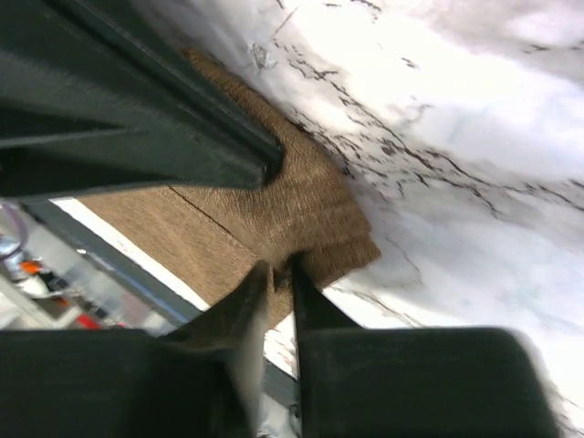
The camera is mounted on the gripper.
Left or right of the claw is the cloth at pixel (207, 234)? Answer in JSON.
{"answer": "left"}
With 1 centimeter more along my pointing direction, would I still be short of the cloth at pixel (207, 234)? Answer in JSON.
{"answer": true}
